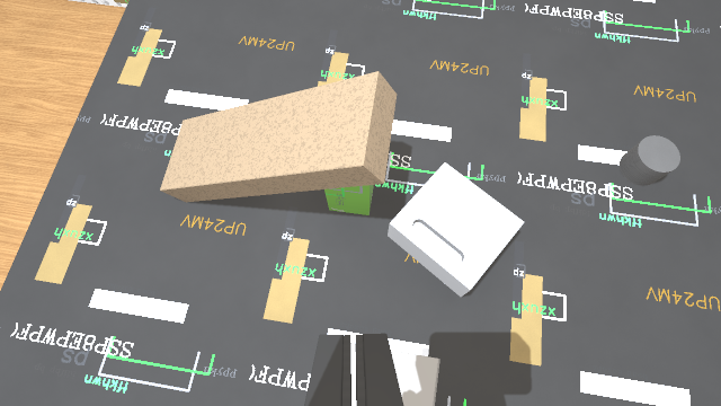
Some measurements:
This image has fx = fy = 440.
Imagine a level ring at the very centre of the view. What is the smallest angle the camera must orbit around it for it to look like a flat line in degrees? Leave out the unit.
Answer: 70
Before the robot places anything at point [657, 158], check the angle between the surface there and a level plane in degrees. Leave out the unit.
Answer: 0
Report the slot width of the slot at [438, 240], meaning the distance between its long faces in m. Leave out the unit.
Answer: 0.010
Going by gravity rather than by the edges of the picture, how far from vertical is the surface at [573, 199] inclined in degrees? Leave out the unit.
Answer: 90
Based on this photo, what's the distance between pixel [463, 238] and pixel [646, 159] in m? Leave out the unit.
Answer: 0.171
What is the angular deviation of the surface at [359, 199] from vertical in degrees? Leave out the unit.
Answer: 0
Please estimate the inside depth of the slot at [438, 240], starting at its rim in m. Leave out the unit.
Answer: 0.008
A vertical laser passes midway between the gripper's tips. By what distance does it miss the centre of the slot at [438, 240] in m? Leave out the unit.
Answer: 0.104
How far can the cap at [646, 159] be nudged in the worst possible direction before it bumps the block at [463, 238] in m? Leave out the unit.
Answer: 0.118
